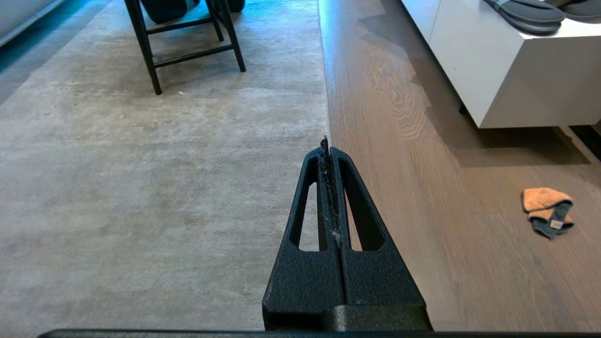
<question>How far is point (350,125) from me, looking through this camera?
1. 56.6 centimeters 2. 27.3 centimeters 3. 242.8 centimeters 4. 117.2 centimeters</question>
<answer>4</answer>
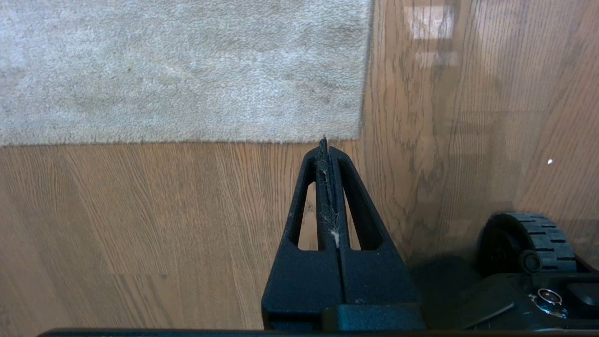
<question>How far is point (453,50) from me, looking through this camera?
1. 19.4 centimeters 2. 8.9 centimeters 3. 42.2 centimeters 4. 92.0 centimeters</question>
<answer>3</answer>
